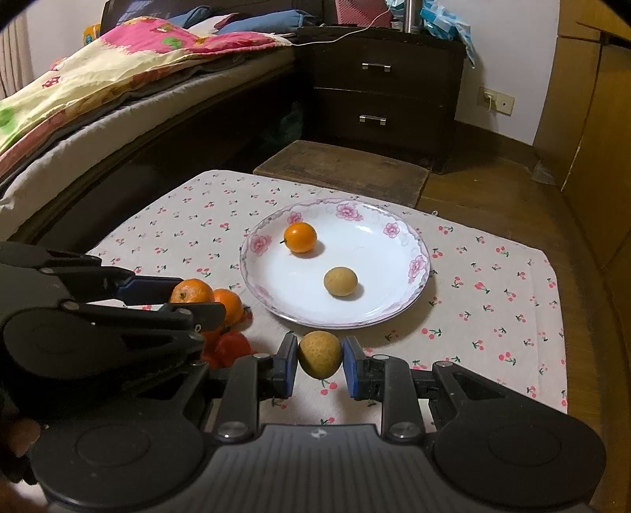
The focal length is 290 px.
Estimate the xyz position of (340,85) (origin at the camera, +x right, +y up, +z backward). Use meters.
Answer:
(0.076, 0.648, -0.859)

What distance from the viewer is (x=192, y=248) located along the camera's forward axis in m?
0.34

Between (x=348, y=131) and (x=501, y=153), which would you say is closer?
(x=348, y=131)

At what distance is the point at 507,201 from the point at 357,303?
93.6 cm

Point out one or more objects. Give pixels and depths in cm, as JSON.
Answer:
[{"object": "tan fruit", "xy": [319, 355], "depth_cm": 13.5}]

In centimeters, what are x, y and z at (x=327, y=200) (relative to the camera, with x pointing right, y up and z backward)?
(1.1, 8.9, -34.9)

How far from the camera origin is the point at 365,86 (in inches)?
32.83

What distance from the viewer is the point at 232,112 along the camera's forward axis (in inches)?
25.12

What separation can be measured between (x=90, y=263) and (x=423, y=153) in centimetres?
103.9

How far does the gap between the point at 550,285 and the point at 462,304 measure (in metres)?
0.14

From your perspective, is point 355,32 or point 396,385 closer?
point 396,385

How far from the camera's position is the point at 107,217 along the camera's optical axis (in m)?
0.39

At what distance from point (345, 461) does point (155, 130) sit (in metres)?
0.59

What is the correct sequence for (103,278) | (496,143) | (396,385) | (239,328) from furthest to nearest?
(496,143) → (239,328) → (103,278) → (396,385)

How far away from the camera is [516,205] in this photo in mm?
871

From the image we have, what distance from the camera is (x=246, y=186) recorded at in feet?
1.46

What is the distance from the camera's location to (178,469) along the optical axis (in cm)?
4.1

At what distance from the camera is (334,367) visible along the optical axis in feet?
0.45
